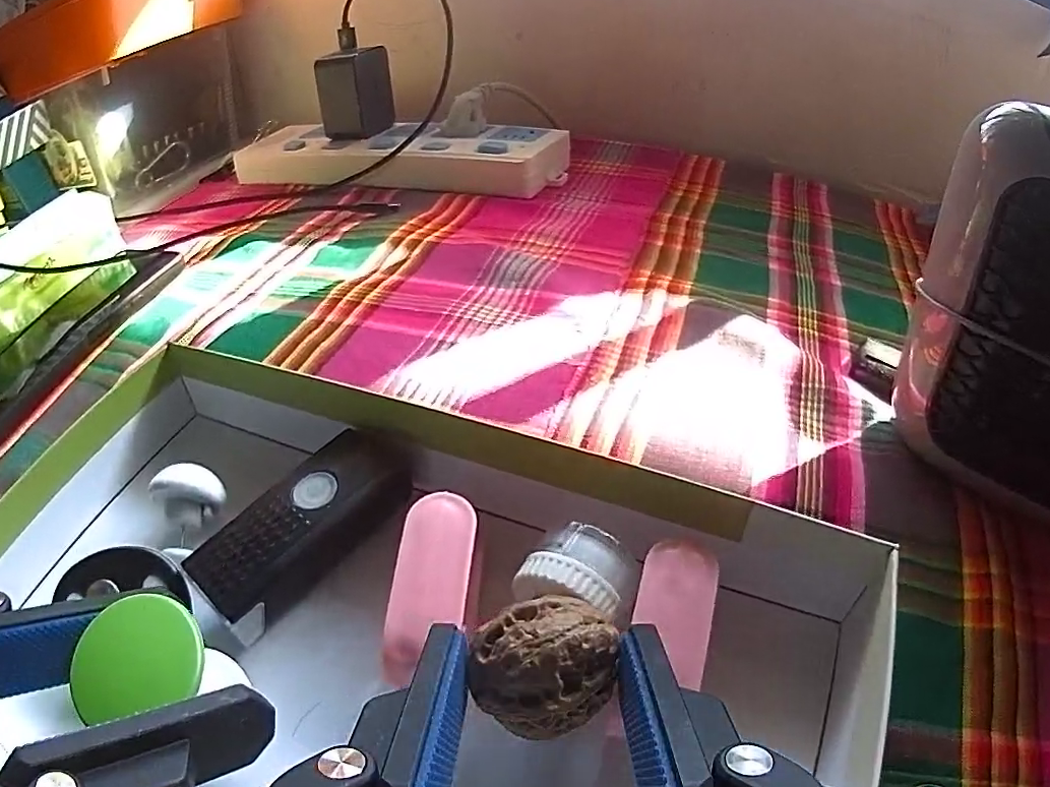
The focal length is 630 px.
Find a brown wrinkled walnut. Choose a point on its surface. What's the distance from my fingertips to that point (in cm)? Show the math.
Where the fingertips would meet: pixel (541, 658), depth: about 12.9 cm
Brown wrinkled walnut: pixel (543, 664), depth: about 11.3 cm
Ahead = object depth - fingertip depth = 11.3 - 12.9 = -1.6 cm
Right of the fingertips: about 0.0 cm
Down from the fingertips: about -0.3 cm
Distance = sqrt(ahead^2 + right^2 + down^2) = sqrt((-1.6)^2 + 0.0^2 + (-0.3)^2) = 1.6 cm
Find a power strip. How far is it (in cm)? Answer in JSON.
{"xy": [509, 159], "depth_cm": 33.0}
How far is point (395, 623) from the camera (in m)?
0.13
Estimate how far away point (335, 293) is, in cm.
27.0
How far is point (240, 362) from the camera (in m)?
0.18
